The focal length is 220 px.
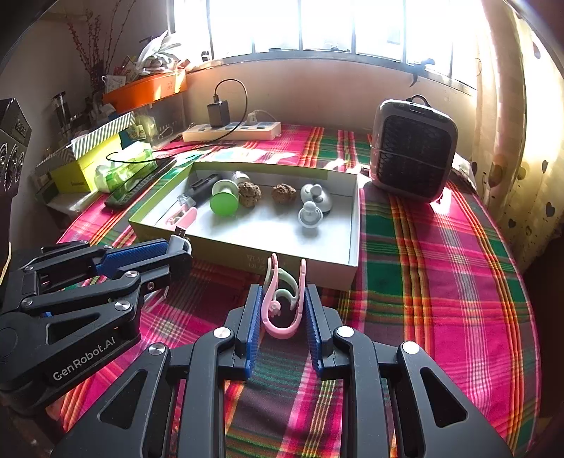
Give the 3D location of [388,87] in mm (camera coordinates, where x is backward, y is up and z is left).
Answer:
(-406, 381, -275)

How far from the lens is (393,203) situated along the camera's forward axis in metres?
0.264

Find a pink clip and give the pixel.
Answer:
[282,314]

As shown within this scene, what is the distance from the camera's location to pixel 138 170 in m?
0.365

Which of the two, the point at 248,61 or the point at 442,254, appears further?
the point at 248,61

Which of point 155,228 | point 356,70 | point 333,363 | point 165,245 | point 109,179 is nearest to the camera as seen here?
point 333,363

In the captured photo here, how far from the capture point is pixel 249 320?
8.7cm

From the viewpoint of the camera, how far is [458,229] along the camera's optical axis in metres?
0.224

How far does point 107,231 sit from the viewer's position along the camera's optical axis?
0.826ft

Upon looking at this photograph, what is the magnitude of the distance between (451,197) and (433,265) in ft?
0.615

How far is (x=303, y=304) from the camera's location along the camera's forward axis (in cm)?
10.9

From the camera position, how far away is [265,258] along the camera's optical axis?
17.0cm

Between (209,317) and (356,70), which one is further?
(356,70)

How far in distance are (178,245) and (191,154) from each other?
36.2 cm

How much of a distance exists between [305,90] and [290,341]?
582 mm

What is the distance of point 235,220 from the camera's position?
24.7 centimetres

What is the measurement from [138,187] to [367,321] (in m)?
0.393

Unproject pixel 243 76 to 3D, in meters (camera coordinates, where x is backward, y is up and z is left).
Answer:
(-0.497, 0.462, 0.109)
